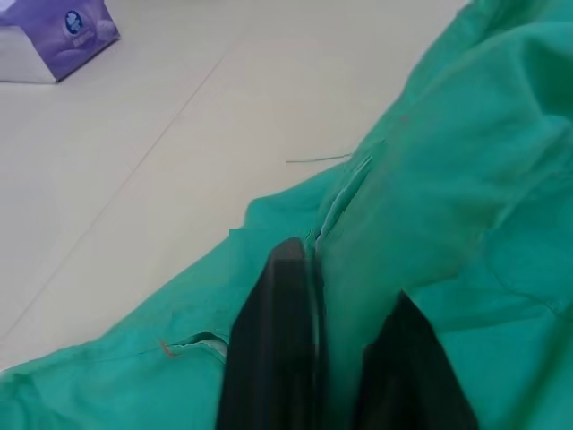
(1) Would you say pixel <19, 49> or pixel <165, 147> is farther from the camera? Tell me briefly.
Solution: Looking at pixel <19, 49> and pixel <165, 147>, the one further back is pixel <19, 49>.
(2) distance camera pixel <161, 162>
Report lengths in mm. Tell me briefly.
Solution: Measured from the camera, pixel <161, 162> is 257 mm away.
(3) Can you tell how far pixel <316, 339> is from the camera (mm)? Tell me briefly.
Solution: From the lens, pixel <316, 339> is about 61 mm away.
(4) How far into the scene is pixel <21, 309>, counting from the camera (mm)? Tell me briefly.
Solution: The distance from the camera to pixel <21, 309> is 190 mm.
